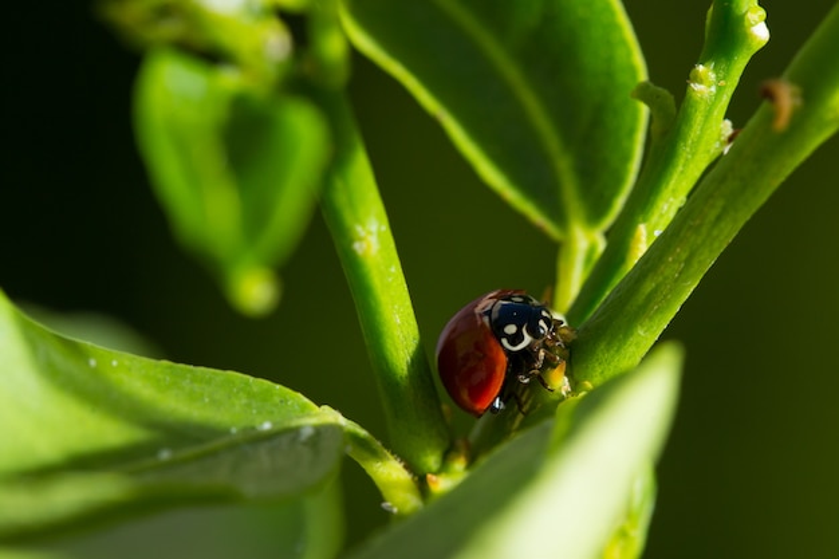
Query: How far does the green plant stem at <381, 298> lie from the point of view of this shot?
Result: 0.065 m
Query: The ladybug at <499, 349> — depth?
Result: 0.078 m
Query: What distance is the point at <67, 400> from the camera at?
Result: 0.063 m
